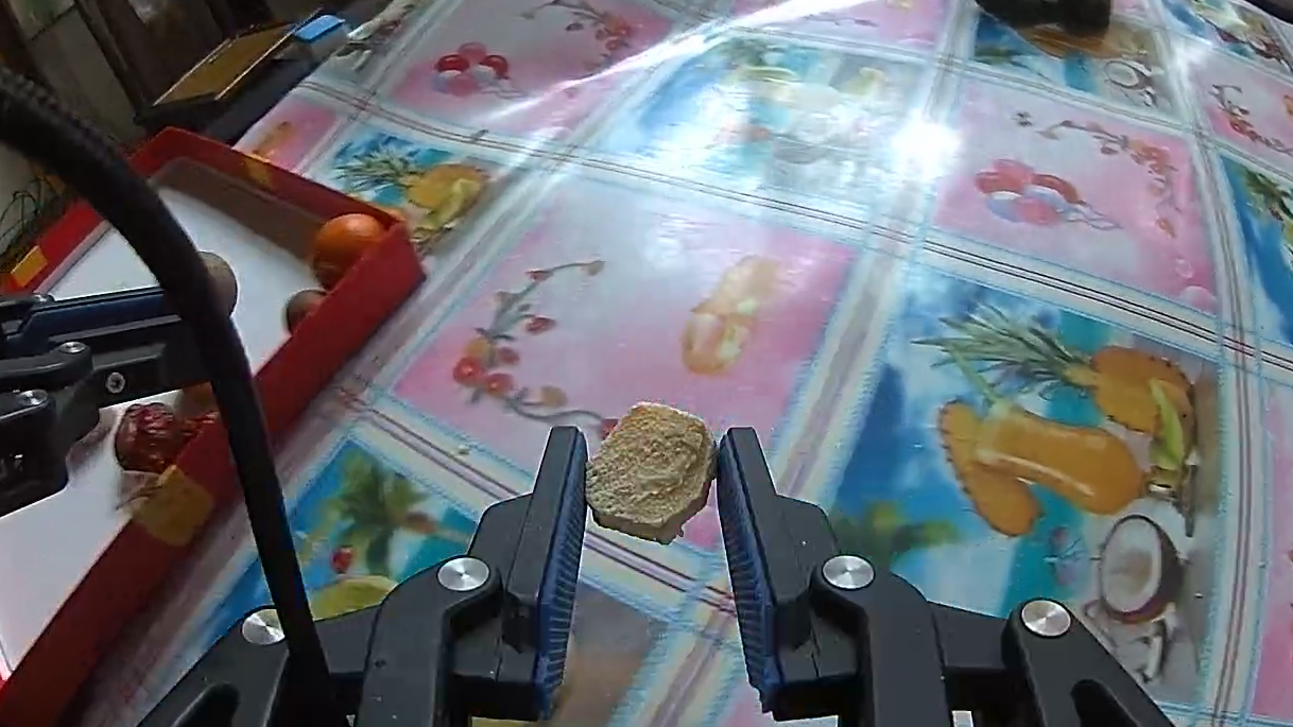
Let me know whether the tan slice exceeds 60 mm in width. no
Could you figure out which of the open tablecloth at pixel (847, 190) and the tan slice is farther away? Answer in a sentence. The open tablecloth lies farther out.
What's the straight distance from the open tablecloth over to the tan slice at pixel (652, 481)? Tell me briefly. Roughly 175 mm in a straight line.
